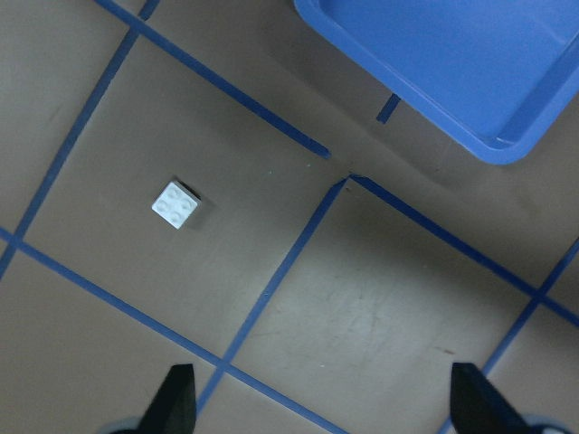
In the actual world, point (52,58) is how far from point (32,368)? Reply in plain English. About 31 centimetres.
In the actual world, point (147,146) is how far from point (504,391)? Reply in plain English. About 44 centimetres.
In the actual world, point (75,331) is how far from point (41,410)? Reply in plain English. About 10 centimetres.
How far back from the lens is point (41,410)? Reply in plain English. Roughly 43 centimetres from the viewpoint.
